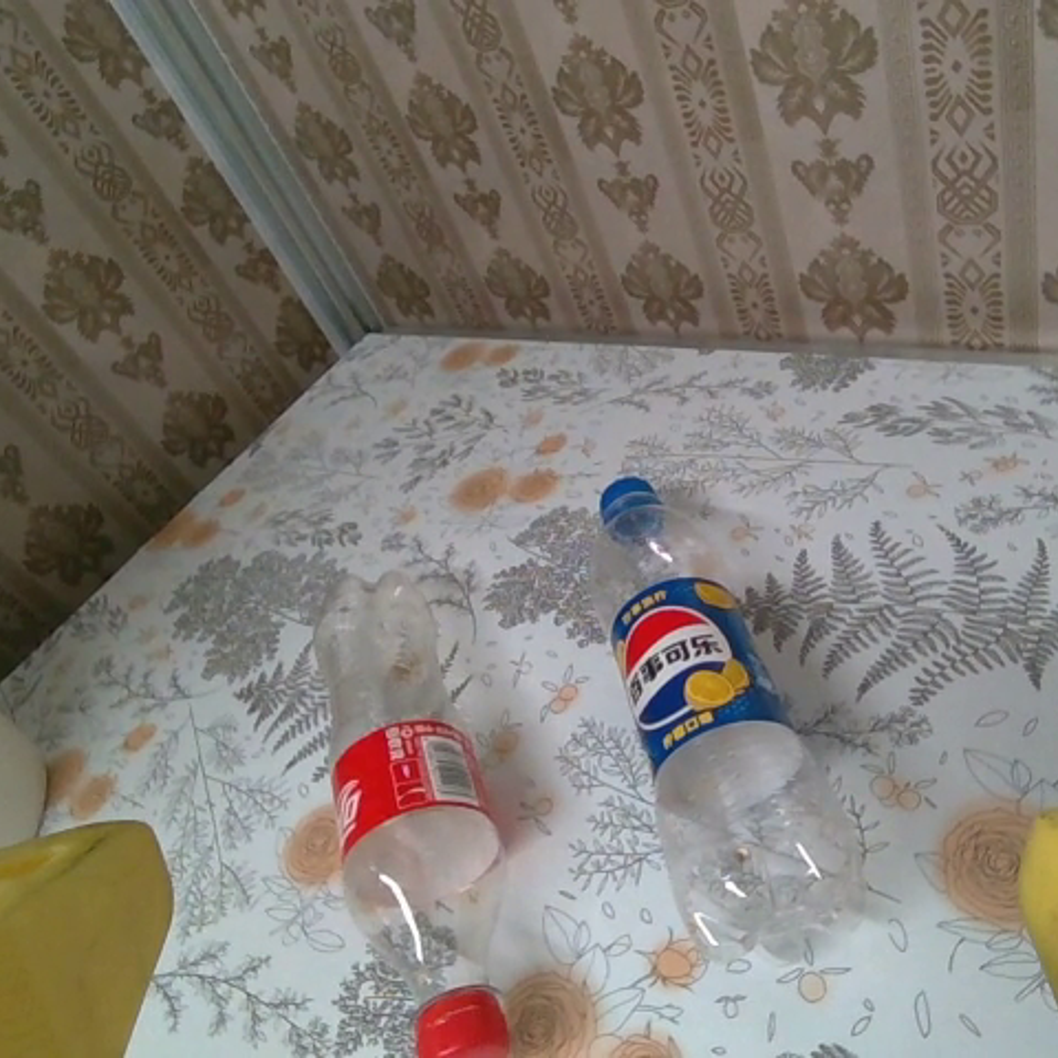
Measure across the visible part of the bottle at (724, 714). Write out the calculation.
Actual span ~ 19.3 cm
Edge pixels: (668, 509), (791, 960)
Span in the image = sqrt((791 - 668)**2 + (960 - 509)**2) = 467 px
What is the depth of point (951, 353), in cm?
50.2
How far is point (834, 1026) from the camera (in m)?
0.276
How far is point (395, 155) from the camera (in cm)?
66.3
